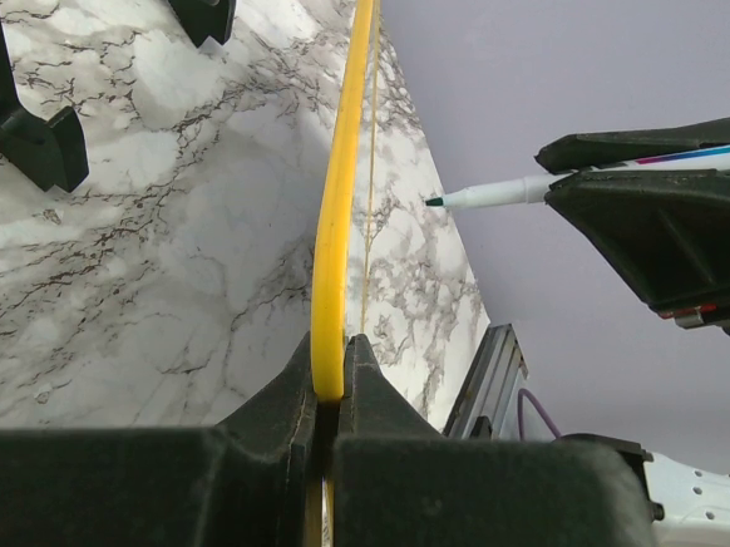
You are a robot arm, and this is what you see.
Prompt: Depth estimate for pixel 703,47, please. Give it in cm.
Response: 51.7 cm or so.

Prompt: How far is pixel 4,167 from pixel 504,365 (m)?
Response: roughly 0.606 m

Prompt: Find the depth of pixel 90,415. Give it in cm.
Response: Roughly 18.4 cm from the viewpoint.

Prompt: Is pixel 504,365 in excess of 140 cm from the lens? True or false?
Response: False.

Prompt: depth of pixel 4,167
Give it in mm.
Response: 179 mm from the camera.

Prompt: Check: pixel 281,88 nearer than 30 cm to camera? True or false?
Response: False.

